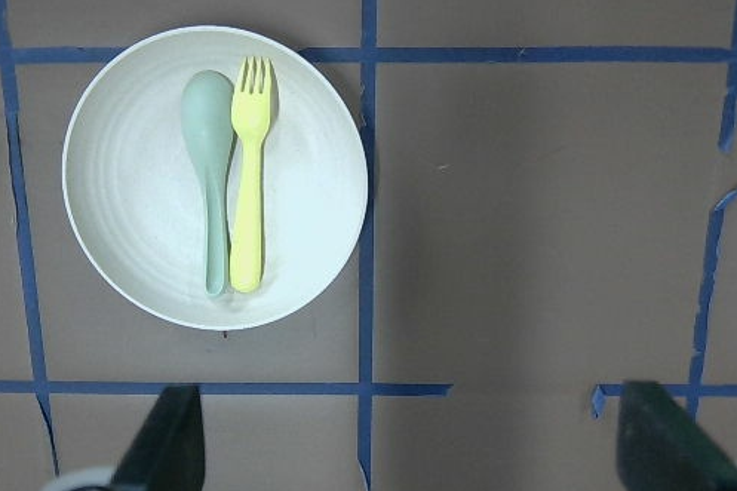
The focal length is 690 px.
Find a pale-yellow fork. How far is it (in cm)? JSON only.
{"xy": [246, 175], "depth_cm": 45.9}
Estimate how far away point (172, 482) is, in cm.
12.1
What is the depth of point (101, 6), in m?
0.448
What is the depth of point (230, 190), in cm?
47.5
